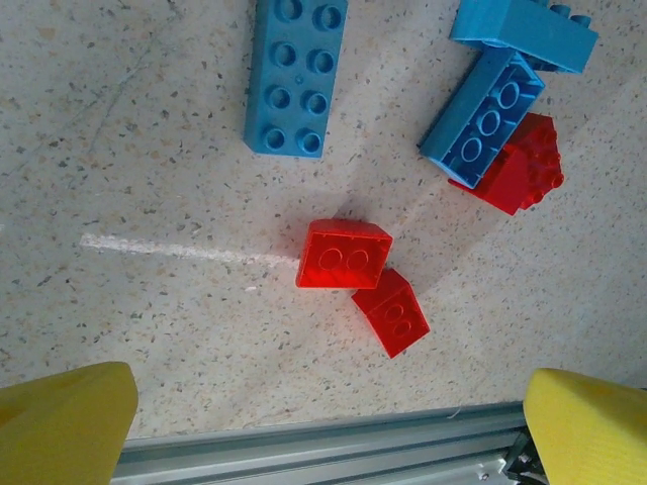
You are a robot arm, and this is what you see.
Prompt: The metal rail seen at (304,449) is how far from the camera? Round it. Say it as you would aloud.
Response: Thirty centimetres.

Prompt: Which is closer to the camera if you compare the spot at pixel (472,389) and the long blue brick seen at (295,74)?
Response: The long blue brick seen at (295,74).

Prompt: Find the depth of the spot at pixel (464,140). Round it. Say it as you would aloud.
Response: Twenty centimetres.

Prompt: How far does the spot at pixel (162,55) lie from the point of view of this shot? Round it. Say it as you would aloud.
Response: Fifteen centimetres.

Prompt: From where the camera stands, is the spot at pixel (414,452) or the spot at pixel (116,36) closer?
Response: The spot at pixel (116,36).

